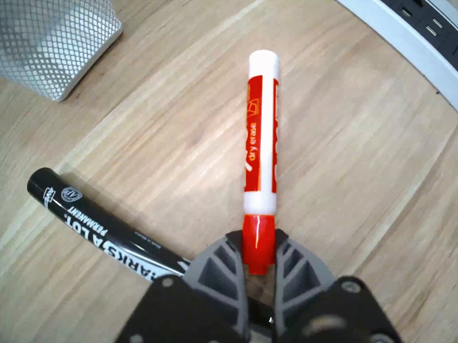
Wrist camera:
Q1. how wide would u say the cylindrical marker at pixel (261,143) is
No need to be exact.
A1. I'd say 16 mm.

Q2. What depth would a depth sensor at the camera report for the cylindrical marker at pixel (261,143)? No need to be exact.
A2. It's 112 mm away.

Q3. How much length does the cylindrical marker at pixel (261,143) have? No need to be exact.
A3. It's 117 mm long.

